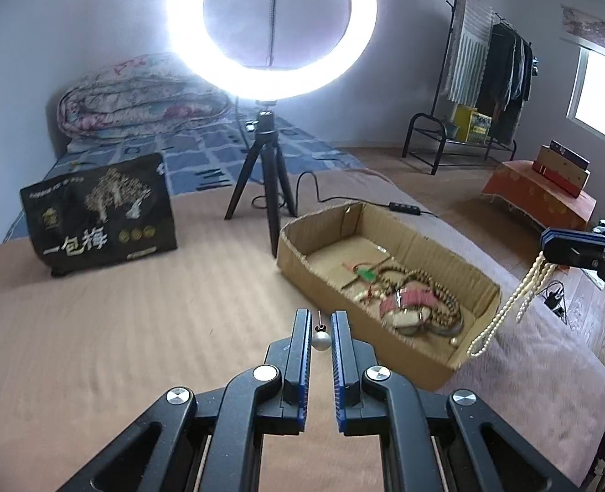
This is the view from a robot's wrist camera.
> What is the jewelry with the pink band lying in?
an open cardboard box
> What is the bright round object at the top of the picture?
It is a lit ring light on a tripod stand.
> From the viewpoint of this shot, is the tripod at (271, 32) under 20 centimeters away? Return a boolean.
false
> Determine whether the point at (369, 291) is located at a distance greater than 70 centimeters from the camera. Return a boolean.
false
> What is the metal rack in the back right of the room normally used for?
It is used for hanging clothes.
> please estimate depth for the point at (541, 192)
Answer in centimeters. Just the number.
116.1
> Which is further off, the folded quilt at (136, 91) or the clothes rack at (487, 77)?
clothes rack
